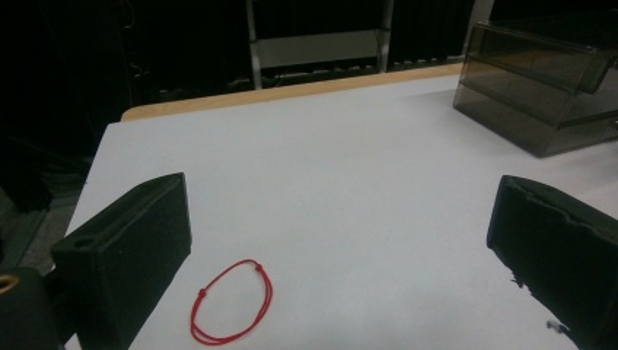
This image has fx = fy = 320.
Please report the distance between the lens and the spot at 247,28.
1.759 m
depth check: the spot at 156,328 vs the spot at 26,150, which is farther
The spot at 26,150
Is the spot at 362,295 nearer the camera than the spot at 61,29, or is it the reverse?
The spot at 362,295
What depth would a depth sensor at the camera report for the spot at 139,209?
0.069 m
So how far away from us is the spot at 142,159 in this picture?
0.326 m
